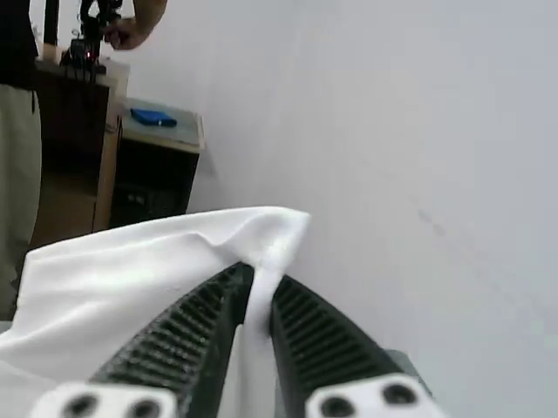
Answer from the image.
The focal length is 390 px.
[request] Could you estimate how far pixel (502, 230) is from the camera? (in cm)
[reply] 54.4 centimetres.
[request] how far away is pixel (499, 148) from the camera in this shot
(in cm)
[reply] 56.2 centimetres.
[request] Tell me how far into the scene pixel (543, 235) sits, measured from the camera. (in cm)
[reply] 49.2 centimetres.
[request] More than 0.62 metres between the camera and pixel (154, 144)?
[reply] Yes.
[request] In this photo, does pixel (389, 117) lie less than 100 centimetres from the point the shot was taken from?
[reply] Yes.
